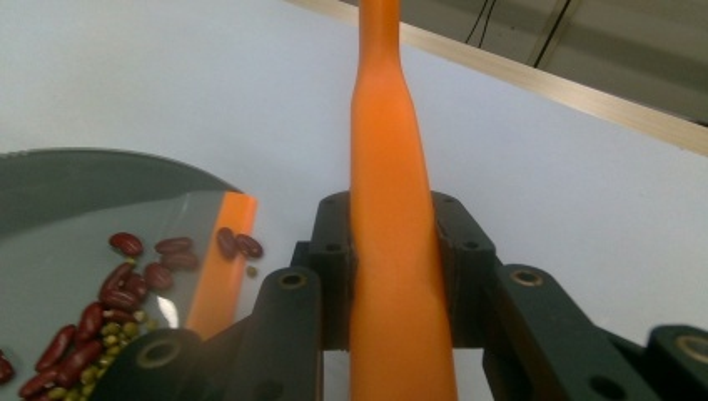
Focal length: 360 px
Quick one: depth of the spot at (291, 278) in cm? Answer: 7.2 centimetres from the camera.
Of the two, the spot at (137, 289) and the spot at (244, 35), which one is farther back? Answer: The spot at (244, 35) is deeper.
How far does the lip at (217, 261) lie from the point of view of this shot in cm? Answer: Somewhere near 17.0 centimetres.
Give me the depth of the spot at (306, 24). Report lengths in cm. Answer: Around 36.1 centimetres.
